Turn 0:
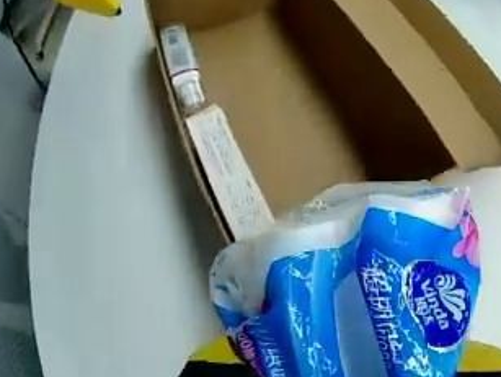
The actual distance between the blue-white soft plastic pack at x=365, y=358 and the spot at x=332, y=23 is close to 28.4 centimetres.
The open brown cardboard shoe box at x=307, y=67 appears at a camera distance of 33.8 centimetres.
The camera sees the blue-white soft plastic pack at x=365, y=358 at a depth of 6.7 centimetres.
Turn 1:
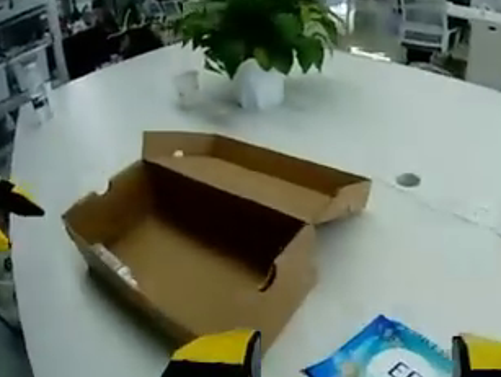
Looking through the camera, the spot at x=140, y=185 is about 50.4 centimetres away.
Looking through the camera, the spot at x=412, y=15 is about 269.9 centimetres away.
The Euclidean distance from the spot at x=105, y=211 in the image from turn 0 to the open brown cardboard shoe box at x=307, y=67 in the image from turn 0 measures 24.0 centimetres.
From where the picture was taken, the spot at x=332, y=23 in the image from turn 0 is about 27.8 centimetres away.
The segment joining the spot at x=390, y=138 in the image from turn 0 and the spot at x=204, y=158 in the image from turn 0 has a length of 14.6 centimetres.
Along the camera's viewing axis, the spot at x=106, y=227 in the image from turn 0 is 28.0 centimetres out.
